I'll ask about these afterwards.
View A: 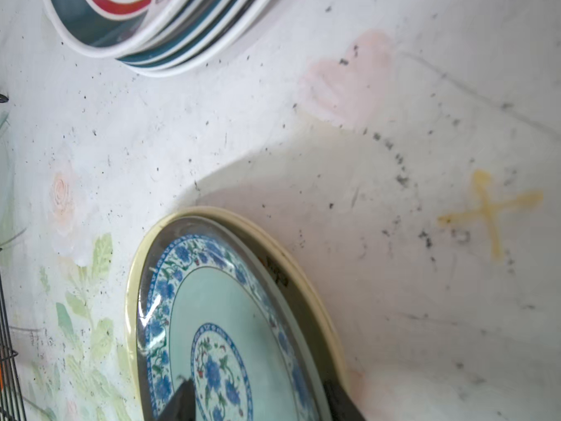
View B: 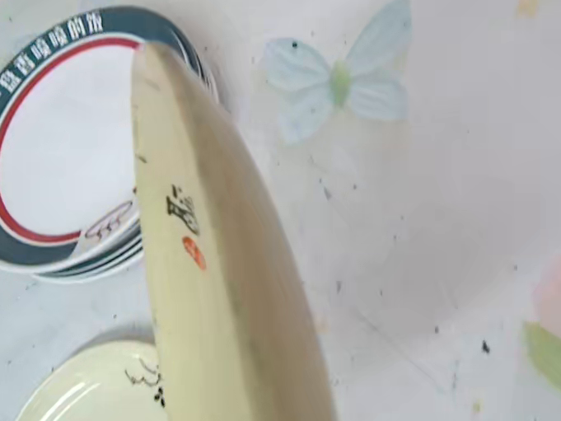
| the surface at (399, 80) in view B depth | 343mm |
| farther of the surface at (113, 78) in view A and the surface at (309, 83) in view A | the surface at (113, 78) in view A |
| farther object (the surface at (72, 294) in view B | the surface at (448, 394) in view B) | the surface at (72, 294) in view B |
